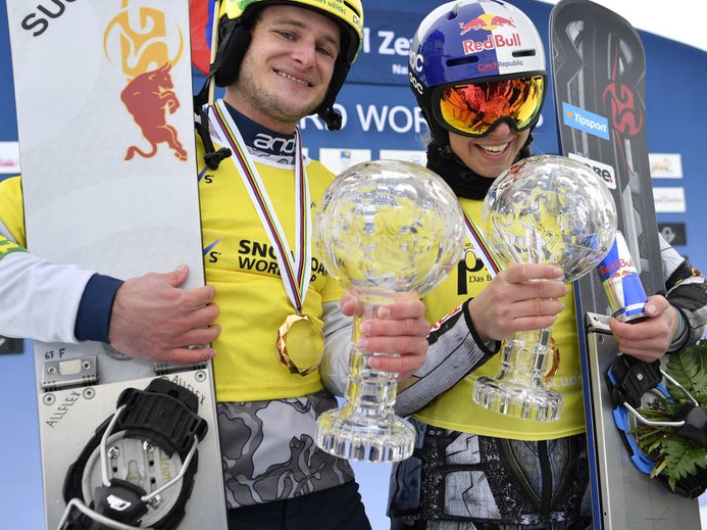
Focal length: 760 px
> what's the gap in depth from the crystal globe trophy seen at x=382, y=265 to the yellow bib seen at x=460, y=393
approx. 28.4 cm
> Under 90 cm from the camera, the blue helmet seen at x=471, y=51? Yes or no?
no
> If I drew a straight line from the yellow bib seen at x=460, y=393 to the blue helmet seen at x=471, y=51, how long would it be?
approx. 51.6 cm
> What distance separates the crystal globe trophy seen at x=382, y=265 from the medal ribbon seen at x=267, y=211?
approx. 35.9 cm
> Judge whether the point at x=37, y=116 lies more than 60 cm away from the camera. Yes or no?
yes
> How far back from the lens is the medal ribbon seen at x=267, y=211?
approx. 115.4 cm
